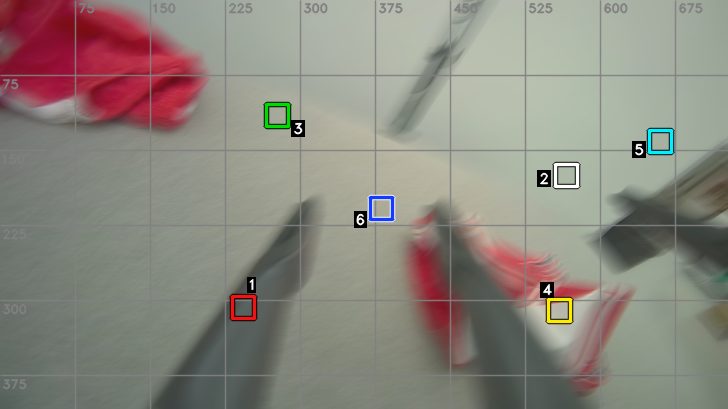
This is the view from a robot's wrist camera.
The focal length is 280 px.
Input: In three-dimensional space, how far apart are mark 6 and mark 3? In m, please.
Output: 0.197
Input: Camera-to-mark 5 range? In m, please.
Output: 0.913
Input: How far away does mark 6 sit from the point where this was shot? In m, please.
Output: 0.333
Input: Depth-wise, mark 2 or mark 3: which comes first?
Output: mark 3
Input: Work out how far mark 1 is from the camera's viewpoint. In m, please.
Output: 0.063
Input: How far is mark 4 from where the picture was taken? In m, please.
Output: 0.226
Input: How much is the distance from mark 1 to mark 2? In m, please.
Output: 1.238
